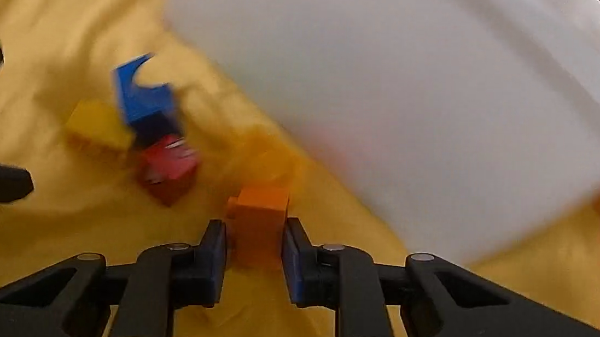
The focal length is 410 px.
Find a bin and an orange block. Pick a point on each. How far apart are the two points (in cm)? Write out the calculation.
Bin: pixel (368, 41), depth ≈ 15.9 cm
Orange block: pixel (258, 227), depth ≈ 13.4 cm
Offset across the image ≈ 8.2 cm
Depth offset = 15.9 − 13.4 = 2.5 cm
Straight-line distance = √(offset across the image² + depth offset²) = √(8.2² + 2.5²) = 8.6 cm
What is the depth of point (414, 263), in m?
0.085
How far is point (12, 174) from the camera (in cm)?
13.4
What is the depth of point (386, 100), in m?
0.170
